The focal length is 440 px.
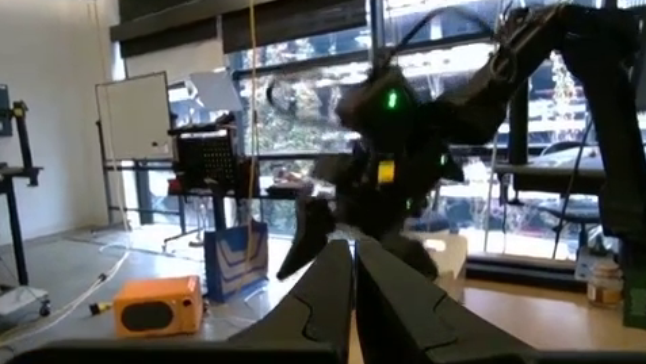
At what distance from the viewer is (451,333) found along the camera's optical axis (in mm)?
62

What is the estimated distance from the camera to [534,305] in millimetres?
645

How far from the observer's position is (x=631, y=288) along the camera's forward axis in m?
0.577

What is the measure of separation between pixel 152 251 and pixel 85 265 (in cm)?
58.4

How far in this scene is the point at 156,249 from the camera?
4.127 meters

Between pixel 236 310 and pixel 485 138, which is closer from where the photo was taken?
pixel 485 138

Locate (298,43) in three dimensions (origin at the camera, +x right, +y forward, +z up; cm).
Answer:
(-22.9, 400.7, 126.2)

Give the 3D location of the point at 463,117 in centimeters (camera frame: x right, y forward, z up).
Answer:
(14.0, 44.6, 6.5)

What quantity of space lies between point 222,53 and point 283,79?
83.8 centimetres

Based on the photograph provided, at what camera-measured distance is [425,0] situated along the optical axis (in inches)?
138.03

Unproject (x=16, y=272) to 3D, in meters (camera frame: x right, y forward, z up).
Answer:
(-2.335, 3.184, -0.693)

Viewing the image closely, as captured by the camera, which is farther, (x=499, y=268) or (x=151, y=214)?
(x=151, y=214)

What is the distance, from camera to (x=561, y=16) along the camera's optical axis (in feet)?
1.709

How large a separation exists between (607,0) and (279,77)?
2.556 metres

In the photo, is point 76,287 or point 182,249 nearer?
point 76,287

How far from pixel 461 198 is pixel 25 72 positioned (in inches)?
177.94

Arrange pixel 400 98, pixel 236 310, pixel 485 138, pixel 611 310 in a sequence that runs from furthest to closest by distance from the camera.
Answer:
1. pixel 236 310
2. pixel 611 310
3. pixel 485 138
4. pixel 400 98

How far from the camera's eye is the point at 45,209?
4629 mm

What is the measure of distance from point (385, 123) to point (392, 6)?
3527 millimetres

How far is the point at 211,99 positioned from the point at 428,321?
4.046 metres

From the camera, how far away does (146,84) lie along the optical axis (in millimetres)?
4223

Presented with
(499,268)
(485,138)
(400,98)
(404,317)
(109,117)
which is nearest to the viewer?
(404,317)

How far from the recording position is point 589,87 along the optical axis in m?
0.593
